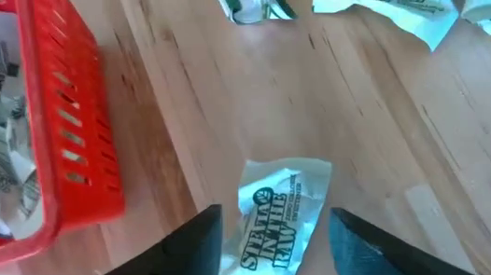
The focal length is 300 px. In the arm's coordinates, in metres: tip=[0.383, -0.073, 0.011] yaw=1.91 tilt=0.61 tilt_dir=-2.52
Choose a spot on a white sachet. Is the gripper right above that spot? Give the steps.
White sachet: at (283, 187)
Where the gripper would land: (282, 224)
Error right in the image ≈ 0.001 m
Error up in the image ≈ 0.014 m
Image right, in the arm's axes = (cos(yaw), sin(yaw)) = (cos(1.91), sin(1.91)) = (-0.333, 0.943)
Image up, in the arm's axes = (-sin(yaw), cos(yaw)) = (-0.943, -0.333)
Move = error right × image right + error up × image up = 0.001 × (-0.333, 0.943) + 0.014 × (-0.943, -0.333) = (-0.014, -0.004) m
New position = tip + move = (0.383, -0.073) + (-0.014, -0.004) = (0.369, -0.077) m
Distance to move = √((-0.014)² + (-0.004)²) = 0.015 m
Lined up (within 0.02 m)? 0.015 < 0.02, so yes
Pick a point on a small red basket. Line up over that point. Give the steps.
Small red basket: at (84, 199)
Where the gripper would land: (282, 224)
Error right in the image ≈ -0.057 m
Error up in the image ≈ 0.006 m
Image right, in the arm's axes = (cos(yaw), sin(yaw)) = (cos(1.91), sin(1.91)) = (-0.333, 0.943)
Image up, in the arm's axes = (-sin(yaw), cos(yaw)) = (-0.943, -0.333)
Move = error right × image right + error up × image up = -0.057 × (-0.333, 0.943) + 0.006 × (-0.943, -0.333) = (0.013, -0.056) m
New position = tip + move = (0.383, -0.073) + (0.013, -0.056) = (0.396, -0.129) m
Distance to move = √(0.013² + (-0.056)²) = 0.057 m
Lined up already (within 0.02 m)? 0.057 ≥ 0.02, so no
